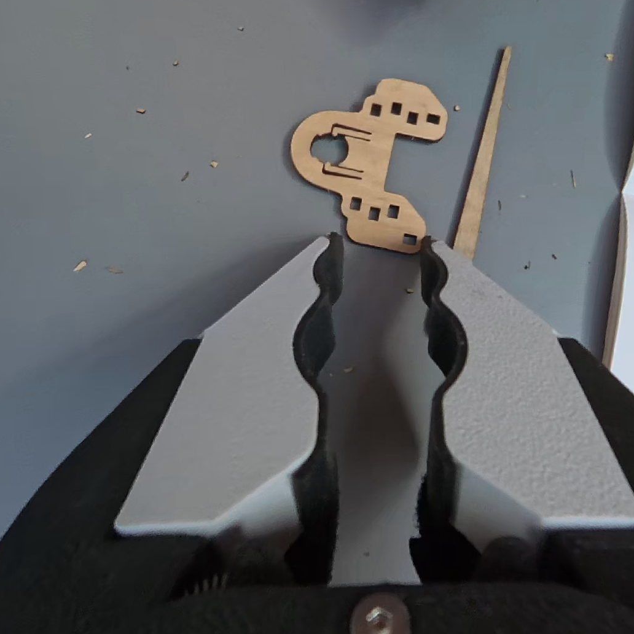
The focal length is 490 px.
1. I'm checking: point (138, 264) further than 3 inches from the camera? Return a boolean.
True
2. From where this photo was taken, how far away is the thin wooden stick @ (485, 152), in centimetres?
About 15.3 centimetres.
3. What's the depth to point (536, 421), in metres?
About 0.074 metres.
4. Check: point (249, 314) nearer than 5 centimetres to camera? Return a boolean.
False
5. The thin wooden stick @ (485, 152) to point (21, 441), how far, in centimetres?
About 16.5 centimetres.
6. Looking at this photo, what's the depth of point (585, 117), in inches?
About 6.1 inches.
